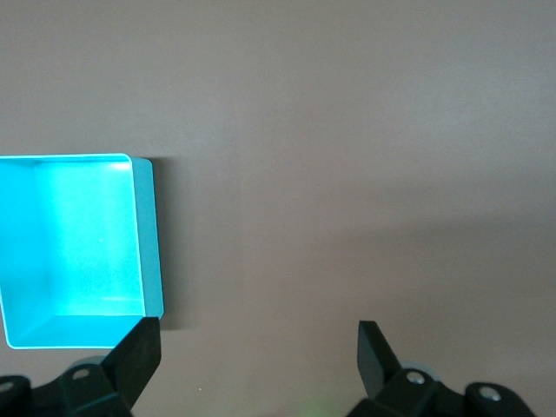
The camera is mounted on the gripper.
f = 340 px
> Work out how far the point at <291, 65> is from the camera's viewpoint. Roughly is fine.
57 cm
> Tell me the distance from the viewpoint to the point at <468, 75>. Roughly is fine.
57 cm
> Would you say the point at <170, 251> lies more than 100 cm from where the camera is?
nope
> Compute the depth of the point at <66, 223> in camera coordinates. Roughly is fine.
63 cm
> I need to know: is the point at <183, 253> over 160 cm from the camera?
nope
